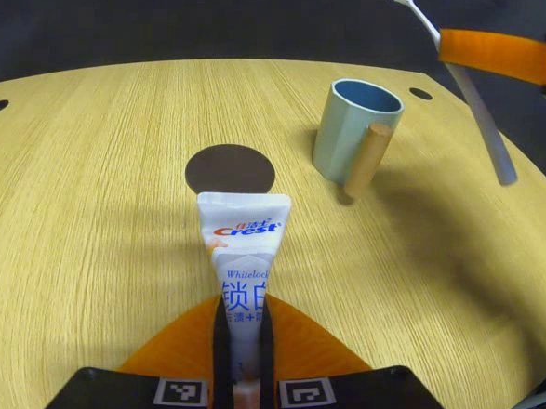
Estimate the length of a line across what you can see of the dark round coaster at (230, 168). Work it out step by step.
Actual span ~ 9.1 cm
Edges: (185, 170), (273, 167)
Apparent span = sqrt((273 - 185)**2 + (170 - 167)**2) = 88 px
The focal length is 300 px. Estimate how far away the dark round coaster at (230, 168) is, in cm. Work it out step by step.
Depth = focal length * actual span / apparent span = 300 * 9.1 / 88 = 31.0 cm
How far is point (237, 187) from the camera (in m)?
0.28
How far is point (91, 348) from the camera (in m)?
0.15
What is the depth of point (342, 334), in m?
0.18
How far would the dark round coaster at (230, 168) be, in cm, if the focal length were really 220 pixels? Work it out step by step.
Depth = focal length * actual span / apparent span = 220 * 9.1 / 88 = 22.8 cm
